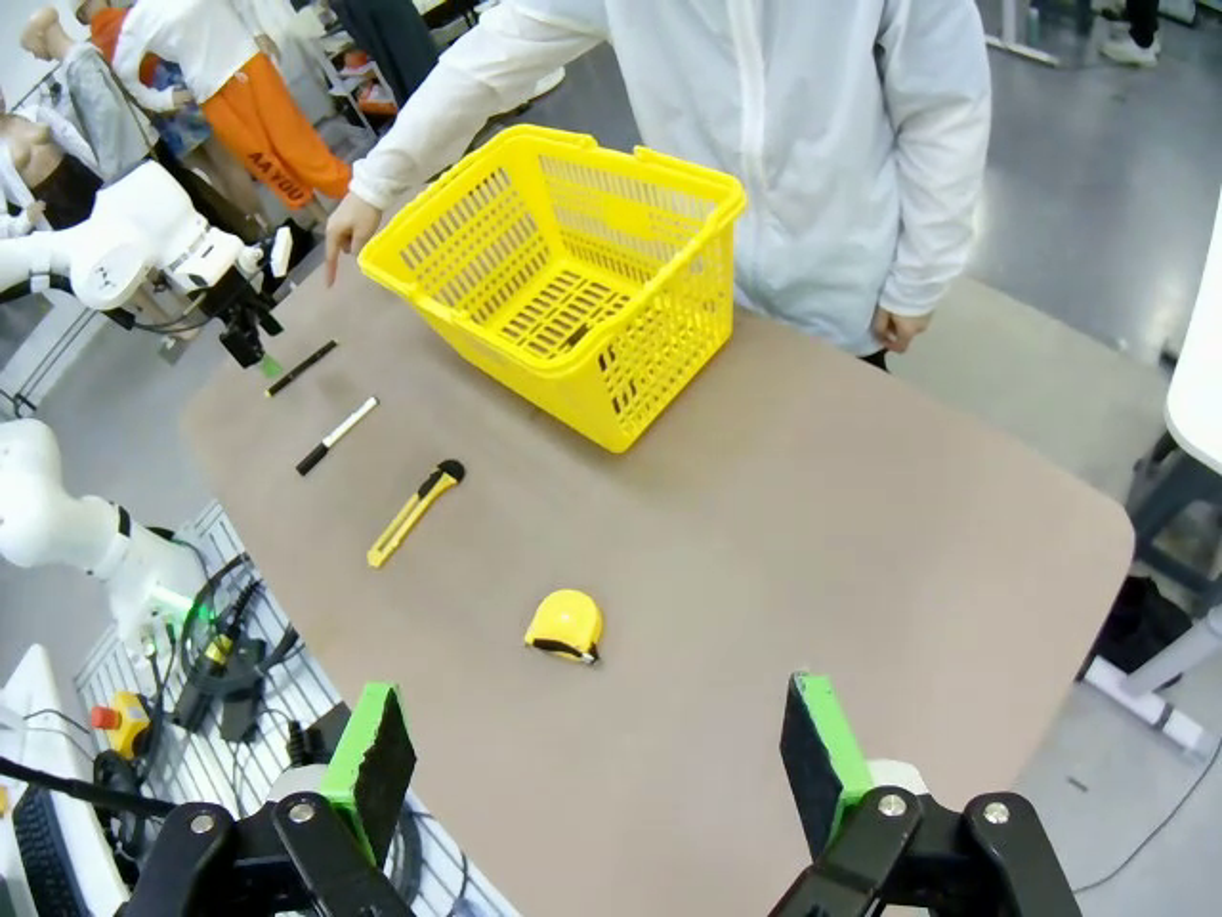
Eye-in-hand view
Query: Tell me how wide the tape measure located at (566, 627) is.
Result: 6.2 centimetres
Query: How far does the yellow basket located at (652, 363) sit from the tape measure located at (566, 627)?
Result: 24.4 centimetres
